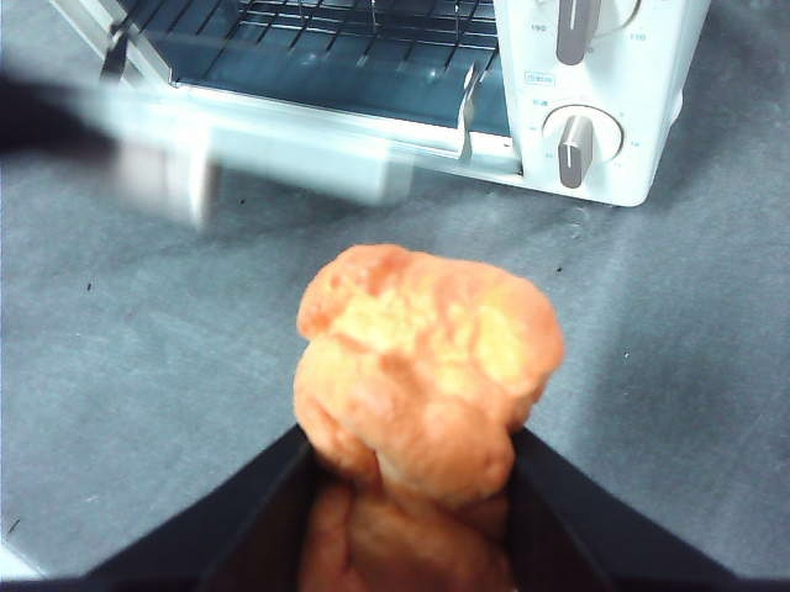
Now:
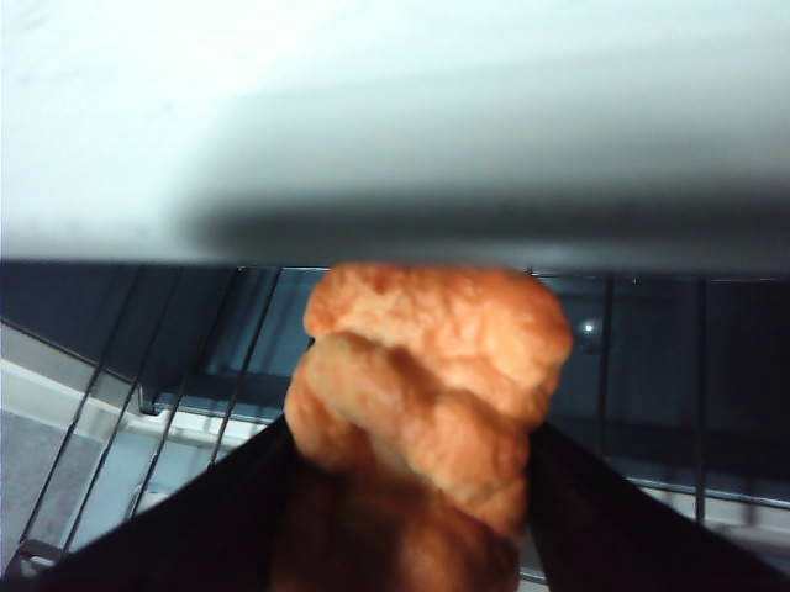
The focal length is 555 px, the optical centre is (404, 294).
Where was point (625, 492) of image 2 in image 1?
on the gripper
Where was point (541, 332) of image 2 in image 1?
moved
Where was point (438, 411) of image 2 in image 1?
moved
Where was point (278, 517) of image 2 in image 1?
on the gripper
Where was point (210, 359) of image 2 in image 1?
[214, 74]
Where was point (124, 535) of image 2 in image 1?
on the gripper
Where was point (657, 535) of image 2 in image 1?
on the gripper
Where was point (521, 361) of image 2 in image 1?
moved
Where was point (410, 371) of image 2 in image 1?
moved
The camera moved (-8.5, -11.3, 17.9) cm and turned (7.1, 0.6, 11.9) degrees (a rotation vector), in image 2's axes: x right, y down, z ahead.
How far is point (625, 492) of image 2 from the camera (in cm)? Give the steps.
Match in image 1: it moves with the camera, so can't triangulate
Estimated depth ≈ 8.5 cm
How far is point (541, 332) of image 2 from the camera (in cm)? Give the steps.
Match in image 1: it moved, so can't triangulate
Estimated depth ≈ 9.2 cm
